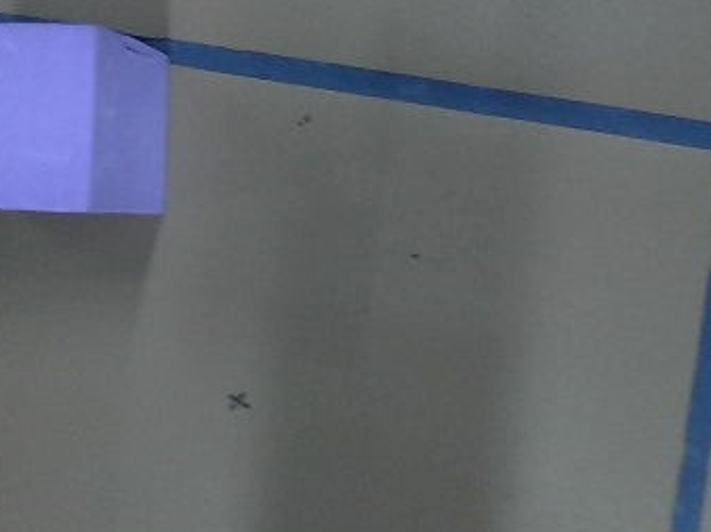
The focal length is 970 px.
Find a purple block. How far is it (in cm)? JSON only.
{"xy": [43, 116], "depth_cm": 30.7}
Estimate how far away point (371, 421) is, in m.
0.354
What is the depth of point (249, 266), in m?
0.360
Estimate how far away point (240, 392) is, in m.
0.358
